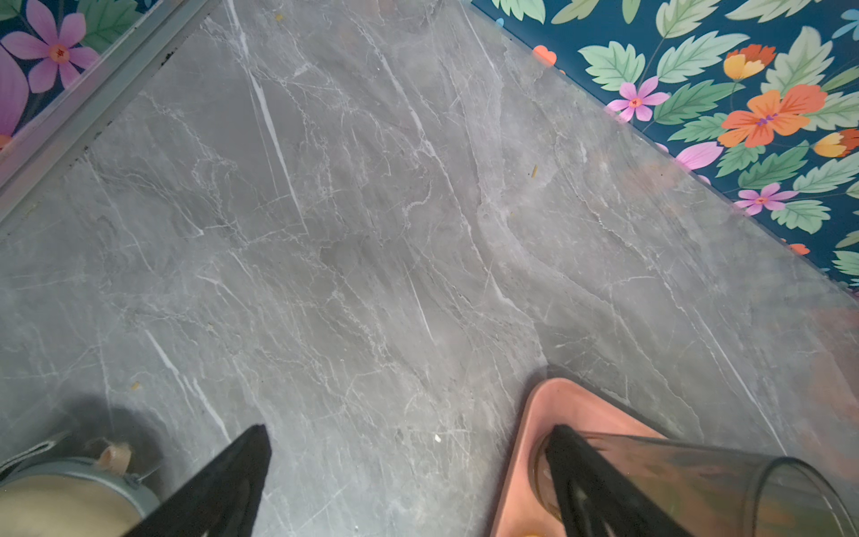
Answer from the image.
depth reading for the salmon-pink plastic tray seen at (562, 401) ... 26.0cm.
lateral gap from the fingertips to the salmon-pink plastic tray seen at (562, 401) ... Right: 12.7cm.
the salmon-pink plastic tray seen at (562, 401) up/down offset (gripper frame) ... Down: 12.5cm.
